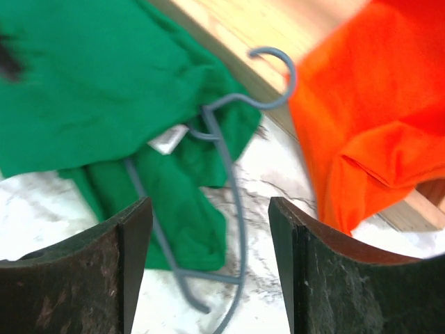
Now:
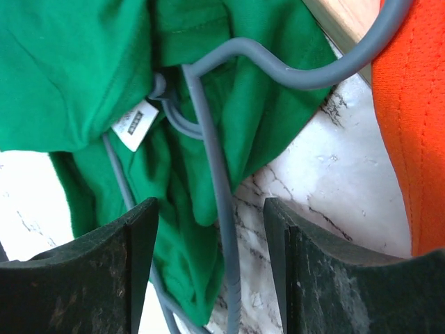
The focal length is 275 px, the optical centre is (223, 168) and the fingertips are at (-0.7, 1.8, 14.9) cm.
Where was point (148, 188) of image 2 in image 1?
[176, 176]
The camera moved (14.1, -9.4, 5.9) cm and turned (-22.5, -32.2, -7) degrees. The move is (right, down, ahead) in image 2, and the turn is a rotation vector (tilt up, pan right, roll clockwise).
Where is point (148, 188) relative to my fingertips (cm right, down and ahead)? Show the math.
In image 1: (176, 176)
Lens distortion: small
Corrected for the turn = (176, 176) rotated by (22.5, 32.2, 7) degrees = (348, 61)
Disparity in x = 348 − 148 = 200 px
Pixels from centre = 348 − 223 = 125 px
Depth = (focal length × move right − pixels from centre × move ahead) / disparity = (275 × 14.1 − 125 × 5.9) / 200 = (3877.5 − 737.5) / 200 = 3140 / 200 = 15.7 cm
Right of the camera = (x − centre x) × depth / focal length = (148 − 223) × 15.7 / 275 = -4.3 cm
Down from the camera = (y − centre y) × depth / focal length = (188 − 168) × 15.7 / 275 = 1.1 cm
Offset = (right, down, depth) − fingertips = (-4.3, 1.1, 15.7) − (-0.7, 1.8, 14.9) = (-3.6, -0.7, 0.8) cm
Between the fingers? maybe
